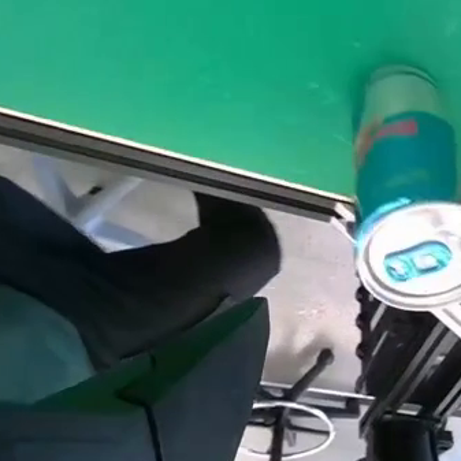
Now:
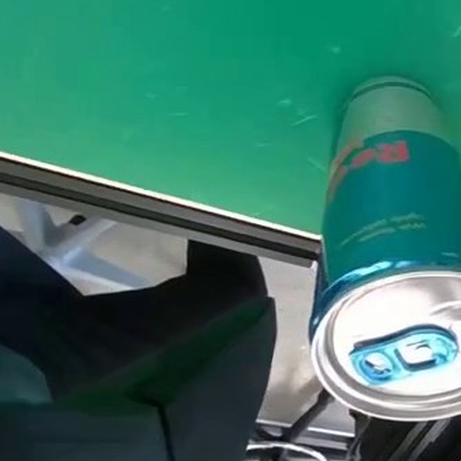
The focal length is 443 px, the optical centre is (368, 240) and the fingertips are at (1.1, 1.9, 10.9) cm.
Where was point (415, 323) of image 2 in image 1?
[425, 240]
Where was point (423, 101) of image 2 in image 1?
[429, 88]
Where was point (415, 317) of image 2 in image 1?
[425, 236]
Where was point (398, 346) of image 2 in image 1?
[413, 256]
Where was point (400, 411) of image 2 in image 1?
[412, 304]
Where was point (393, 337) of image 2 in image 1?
[410, 249]
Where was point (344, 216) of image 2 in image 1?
[377, 173]
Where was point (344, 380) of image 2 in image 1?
[376, 283]
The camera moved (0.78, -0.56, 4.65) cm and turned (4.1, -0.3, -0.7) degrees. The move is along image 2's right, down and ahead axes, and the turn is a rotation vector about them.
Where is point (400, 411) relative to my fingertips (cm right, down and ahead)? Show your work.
In image 1: (412, 304)
Lens distortion: small
With the camera's turn undone = (412, 304) rotated by (-4.1, 0.3, 0.7) degrees = (414, 337)
Parallax in y = 337 - 411 = -74 px
Pixels from centre = 337 - 240 = 97 px
Depth = (focal length * move down - pixels from centre * move ahead) / parallax = (443 * (-0.56) - 97 * 4.65) / (-74) = (-248.08 - 451.05) / (-74) = -699.13 / (-74) = 9.4 cm
Right of the camera = (x - centre x) * depth / focal length = (400 - 368) * 9.4 / 443 = 0.7 cm
Down from the camera = (y - centre y) * depth / focal length = (411 - 240) * 9.4 / 443 = 3.6 cm
From the fingertips = (right, down, depth) - fingertips = (0.7, 3.6, 9.4) - (1.1, 1.9, 10.9) = (-0.4, 1.7, -1.5) cm
Between the fingers? maybe
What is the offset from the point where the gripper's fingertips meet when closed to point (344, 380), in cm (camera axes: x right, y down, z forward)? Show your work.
In image 1: (376, 283)
Lens distortion: small
With the camera's turn undone = (376, 283) rotated by (-4.1, 0.3, 0.7) degrees = (378, 315)
Parallax in y = 315 - 380 = -65 px
Pixels from centre = 315 - 240 = 75 px
Depth = (focal length * move down - pixels from centre * move ahead) / parallax = (443 * (-0.56) - 75 * 4.65) / (-65) = (-248.08 - 348.75) / (-65) = -596.83 / (-65) = 9.2 cm
Right of the camera = (x - centre x) * depth / focal length = (344 - 368) * 9.2 / 443 = -0.5 cm
Down from the camera = (y - centre y) * depth / focal length = (380 - 240) * 9.2 / 443 = 2.9 cm
From the fingertips = (right, down, depth) - fingertips = (-0.5, 2.9, 9.2) - (1.1, 1.9, 10.9) = (-1.6, 1.0, -1.7) cm
Between the fingers? yes
